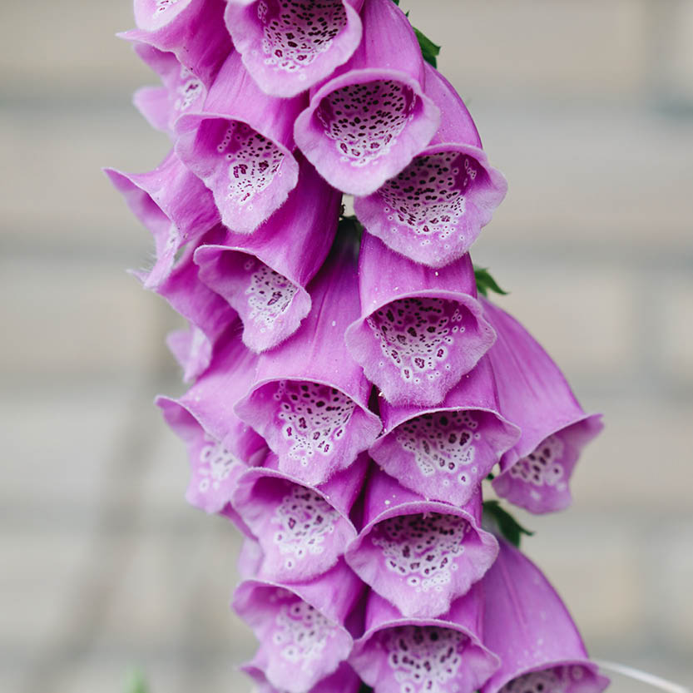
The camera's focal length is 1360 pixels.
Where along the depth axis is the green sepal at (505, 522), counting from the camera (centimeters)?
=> Roughly 28.5 cm.
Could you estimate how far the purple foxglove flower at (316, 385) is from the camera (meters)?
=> Looks like 0.256 m.
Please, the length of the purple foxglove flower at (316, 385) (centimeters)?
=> I'd put the purple foxglove flower at (316, 385) at 4.6 cm.
